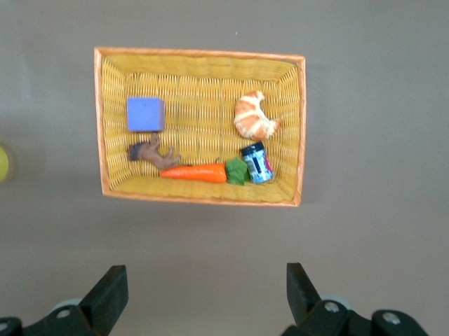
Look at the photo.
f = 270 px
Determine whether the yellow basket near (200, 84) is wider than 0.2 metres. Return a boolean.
true

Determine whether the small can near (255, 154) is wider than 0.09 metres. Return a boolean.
false

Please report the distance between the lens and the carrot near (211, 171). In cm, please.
55.4 centimetres

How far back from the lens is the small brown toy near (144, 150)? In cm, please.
55.7 centimetres

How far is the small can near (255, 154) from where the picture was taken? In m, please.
0.536 metres

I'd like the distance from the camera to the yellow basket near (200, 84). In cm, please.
56.3 centimetres

